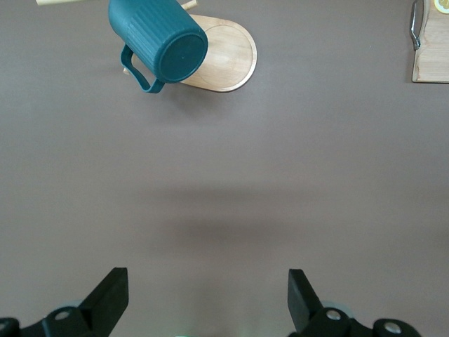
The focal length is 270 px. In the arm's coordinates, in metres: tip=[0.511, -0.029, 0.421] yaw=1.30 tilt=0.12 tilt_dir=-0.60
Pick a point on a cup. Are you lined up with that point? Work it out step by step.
Cup: pixel (158, 31)
Going straight down, the gripper lands at: (229, 160)
Gap right in the image ≈ -0.063 m
Gap up in the image ≈ 0.184 m
Image right, in the arm's axes = (cos(yaw), sin(yaw)) = (cos(1.30), sin(1.30)) = (0.267, 0.964)
Image up, in the arm's axes = (-sin(yaw), cos(yaw)) = (-0.964, 0.267)
Move = gap right × image right + gap up × image up = -0.063 × (0.267, 0.964) + 0.184 × (-0.964, 0.267) = (-0.194, -0.012) m
Goal = tip + move = (0.511, -0.029) + (-0.194, -0.012) = (0.317, -0.041) m
Length of the move = √((-0.194)² + (-0.012)²) = 0.194 m
Lined up (within 0.02 m)? 0.194 ≥ 0.02, so no
